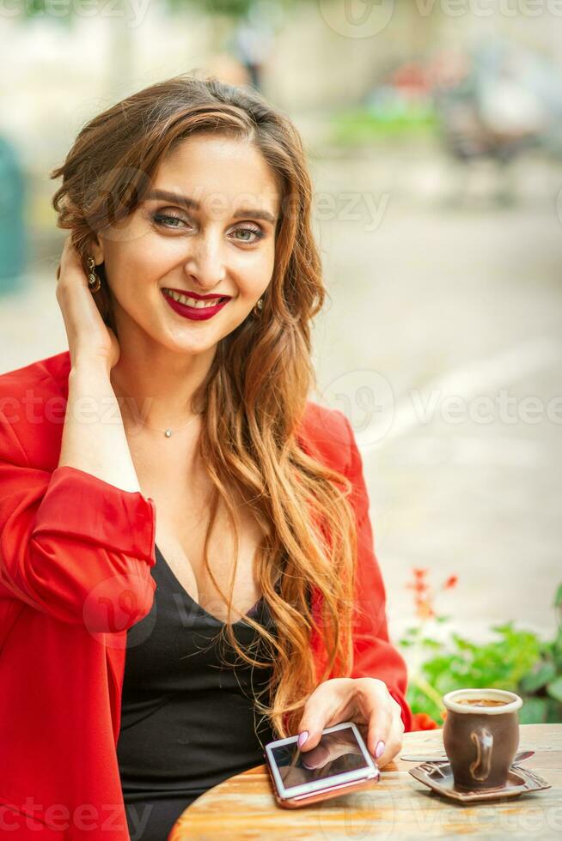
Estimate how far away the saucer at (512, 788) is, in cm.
159.7
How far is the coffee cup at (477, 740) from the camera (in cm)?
157.9
